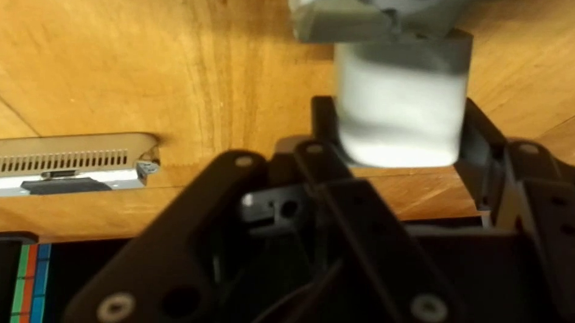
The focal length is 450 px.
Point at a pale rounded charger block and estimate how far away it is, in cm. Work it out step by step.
Location: (401, 78)
Edges: (336, 101), (465, 99)
Apparent size = √((465 - 336)² + (101 - 99)²) = 129 px
Physical size ≈ 4.1 cm
Distance from the camera = focal length · physical size / apparent size = 450 · 4.1 / 129 = 14.3 cm
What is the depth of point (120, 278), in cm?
7.8
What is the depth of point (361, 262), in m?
0.075
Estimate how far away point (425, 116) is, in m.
0.142
